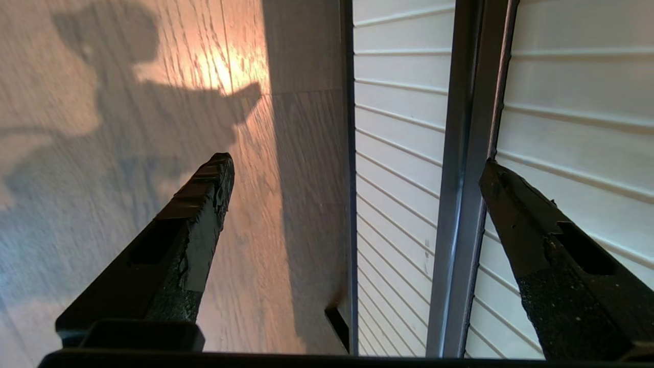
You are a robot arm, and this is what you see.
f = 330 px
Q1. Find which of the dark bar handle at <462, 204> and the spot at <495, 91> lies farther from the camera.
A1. The dark bar handle at <462, 204> is deeper.

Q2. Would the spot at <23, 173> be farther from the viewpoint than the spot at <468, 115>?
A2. Yes.

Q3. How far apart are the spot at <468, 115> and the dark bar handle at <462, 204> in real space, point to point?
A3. Straight line: 4.4 cm.

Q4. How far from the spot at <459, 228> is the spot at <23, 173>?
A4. Around 38.3 cm.

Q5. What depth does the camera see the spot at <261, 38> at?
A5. Close to 34.9 cm.

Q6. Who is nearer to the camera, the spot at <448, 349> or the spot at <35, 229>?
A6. Closer: the spot at <448, 349>

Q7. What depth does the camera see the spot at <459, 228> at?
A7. Looks like 17.2 cm.

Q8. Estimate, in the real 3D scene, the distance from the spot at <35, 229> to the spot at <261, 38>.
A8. I get 29.9 cm.

